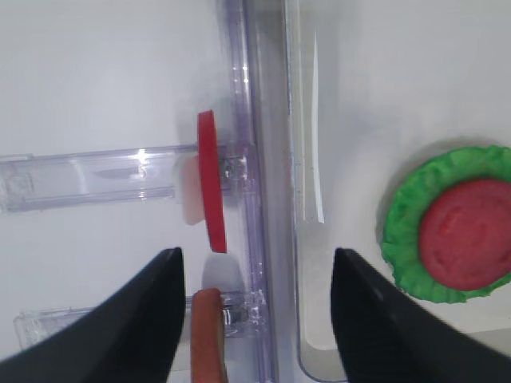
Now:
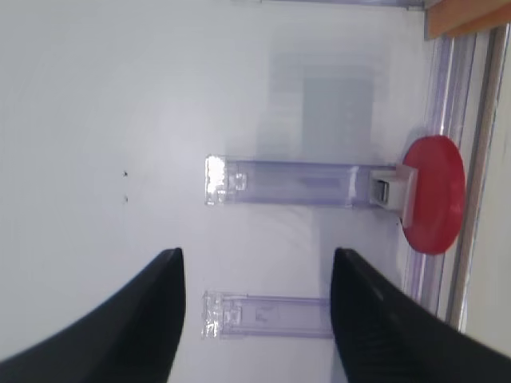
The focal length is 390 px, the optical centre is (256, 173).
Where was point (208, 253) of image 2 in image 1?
[7, 268]
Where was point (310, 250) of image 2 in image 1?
[126, 248]
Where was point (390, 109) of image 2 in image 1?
[182, 80]
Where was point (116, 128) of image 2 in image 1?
out of view
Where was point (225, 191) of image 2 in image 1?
[6, 198]
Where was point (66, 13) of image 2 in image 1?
out of view
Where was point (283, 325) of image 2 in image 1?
hidden
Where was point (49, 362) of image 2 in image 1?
on the gripper
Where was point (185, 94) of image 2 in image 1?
out of view
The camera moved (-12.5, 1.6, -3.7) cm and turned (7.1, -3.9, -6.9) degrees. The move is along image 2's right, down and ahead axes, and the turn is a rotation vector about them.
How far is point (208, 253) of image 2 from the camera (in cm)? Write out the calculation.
In image 1: (7, 268)
Lens distortion: small
Without the rotation = (7, 268) rotated by (-7.1, 3.9, 6.9) degrees = (23, 286)
Parallax in x = 23 - 208 = -185 px
Pixels from centre = 23 - 256 = -233 px
Depth = (focal length * move right - pixels from centre * move ahead) / parallax = (390 * (-12.5) - (-233) * (-3.7)) / (-185) = (-4875 - 862.1) / (-185) = -5737.1 / (-185) = 31.0 cm
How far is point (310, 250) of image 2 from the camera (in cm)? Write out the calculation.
In image 1: (126, 248)
Lens distortion: small
Without the rotation = (126, 248) rotated by (-7.1, 3.9, 6.9) degrees = (141, 282)
Parallax in x = 141 - 310 = -169 px
Pixels from centre = 141 - 256 = -115 px
Depth = (focal length * move right - pixels from centre * move ahead) / parallax = (390 * (-12.5) - (-115) * (-3.7)) / (-169) = (-4875 - 425.5) / (-169) = -5300.5 / (-169) = 31.4 cm
